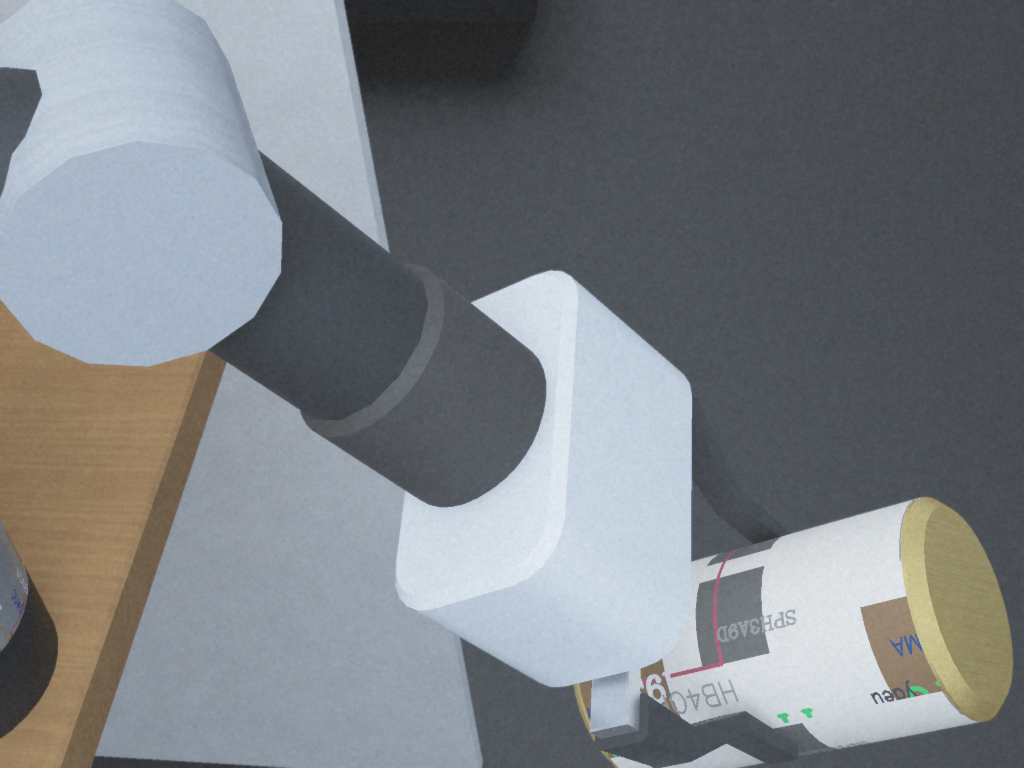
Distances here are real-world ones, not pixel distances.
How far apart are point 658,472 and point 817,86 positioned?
210.7 centimetres

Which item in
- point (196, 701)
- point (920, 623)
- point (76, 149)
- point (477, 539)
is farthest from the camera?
point (196, 701)

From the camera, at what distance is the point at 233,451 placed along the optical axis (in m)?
1.239

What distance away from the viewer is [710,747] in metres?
0.404

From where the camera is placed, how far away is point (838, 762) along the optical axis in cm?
157.1

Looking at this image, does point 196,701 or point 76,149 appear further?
point 196,701

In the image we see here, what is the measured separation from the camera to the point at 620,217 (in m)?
2.203

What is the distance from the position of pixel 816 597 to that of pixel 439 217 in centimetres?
184.2

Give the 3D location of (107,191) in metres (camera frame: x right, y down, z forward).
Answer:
(-0.073, -0.035, 0.273)

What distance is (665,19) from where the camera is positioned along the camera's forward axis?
2.550 meters

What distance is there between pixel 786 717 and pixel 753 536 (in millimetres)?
64

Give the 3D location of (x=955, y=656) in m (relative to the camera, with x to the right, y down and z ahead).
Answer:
(0.122, 0.075, 0.415)

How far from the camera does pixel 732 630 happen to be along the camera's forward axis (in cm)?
44.4

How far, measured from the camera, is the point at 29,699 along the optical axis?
0.591m

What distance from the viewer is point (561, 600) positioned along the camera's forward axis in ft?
1.155

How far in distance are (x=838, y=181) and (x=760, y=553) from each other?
1.843 m

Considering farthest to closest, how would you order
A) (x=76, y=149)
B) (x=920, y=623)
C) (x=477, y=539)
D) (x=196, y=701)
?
(x=196, y=701) → (x=920, y=623) → (x=477, y=539) → (x=76, y=149)

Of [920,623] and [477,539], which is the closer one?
[477,539]

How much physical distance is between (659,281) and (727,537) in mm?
456

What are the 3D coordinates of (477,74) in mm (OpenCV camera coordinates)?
(-57, -510, 2483)

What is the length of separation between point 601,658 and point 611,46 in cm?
222.8

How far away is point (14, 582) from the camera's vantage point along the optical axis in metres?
0.571

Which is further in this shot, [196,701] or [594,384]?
[196,701]
